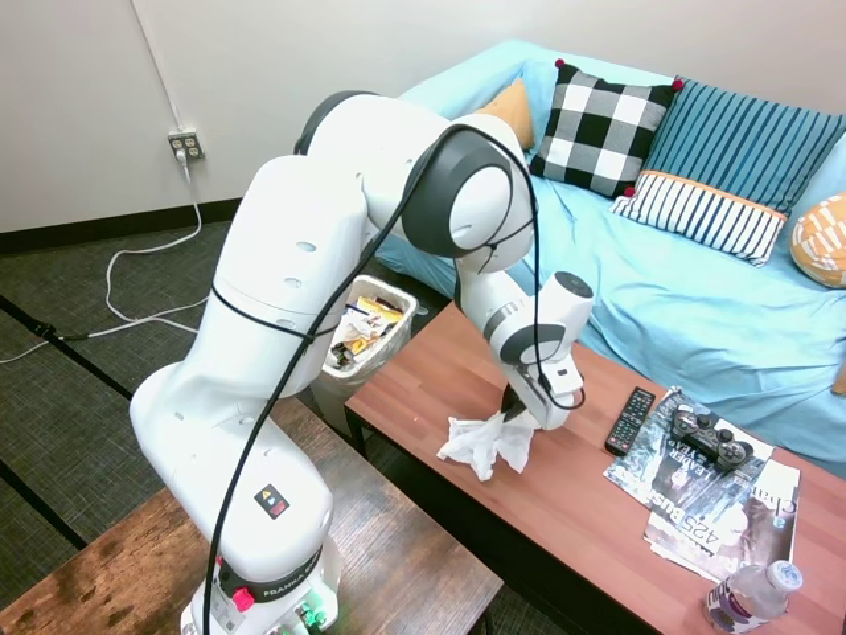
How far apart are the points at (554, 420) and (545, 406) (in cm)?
2.6
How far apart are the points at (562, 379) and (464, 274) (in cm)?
24.4
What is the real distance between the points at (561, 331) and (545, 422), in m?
0.193
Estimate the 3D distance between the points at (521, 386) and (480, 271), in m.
0.375
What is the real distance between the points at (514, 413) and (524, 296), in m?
0.280
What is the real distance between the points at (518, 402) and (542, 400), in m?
0.079
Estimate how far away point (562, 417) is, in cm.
87.1
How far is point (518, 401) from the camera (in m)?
0.954
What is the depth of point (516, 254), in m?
0.576
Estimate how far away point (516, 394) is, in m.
0.970
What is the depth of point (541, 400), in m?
0.883
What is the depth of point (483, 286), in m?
0.799
